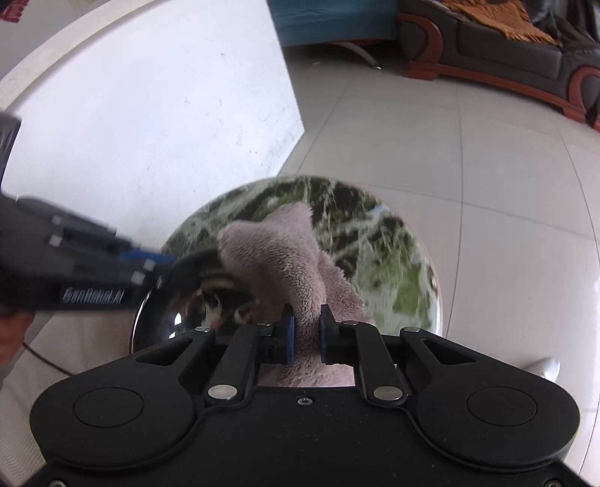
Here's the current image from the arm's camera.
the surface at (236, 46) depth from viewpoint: 27 in
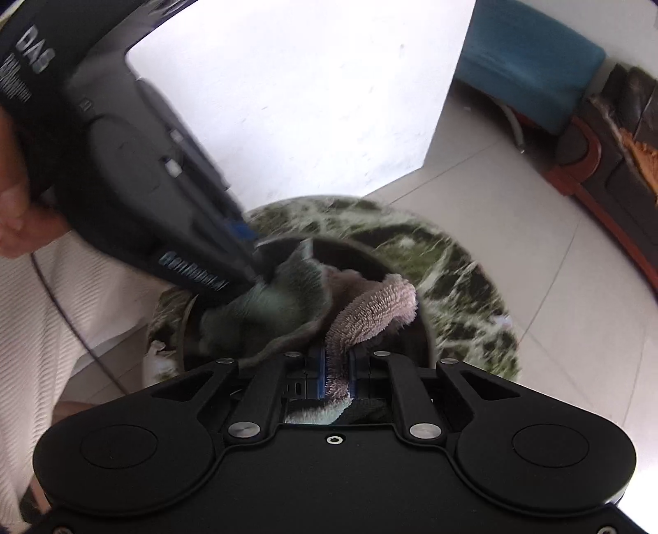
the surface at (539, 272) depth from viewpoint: 38 in
